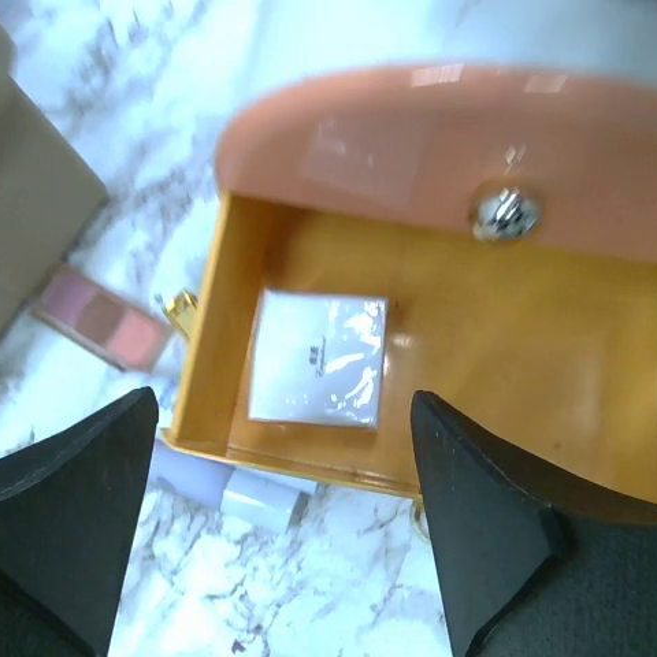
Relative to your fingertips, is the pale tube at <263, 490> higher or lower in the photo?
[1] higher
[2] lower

2

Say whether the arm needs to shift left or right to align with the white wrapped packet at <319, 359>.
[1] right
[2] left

1

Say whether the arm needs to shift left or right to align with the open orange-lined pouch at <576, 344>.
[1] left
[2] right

2

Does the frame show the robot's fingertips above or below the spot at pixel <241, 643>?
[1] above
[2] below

1

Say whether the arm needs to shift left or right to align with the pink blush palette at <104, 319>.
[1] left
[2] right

1

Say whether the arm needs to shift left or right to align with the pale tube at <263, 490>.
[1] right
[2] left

2

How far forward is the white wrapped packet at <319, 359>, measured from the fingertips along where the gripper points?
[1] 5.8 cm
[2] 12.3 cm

1

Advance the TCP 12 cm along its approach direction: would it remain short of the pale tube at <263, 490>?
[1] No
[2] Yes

1

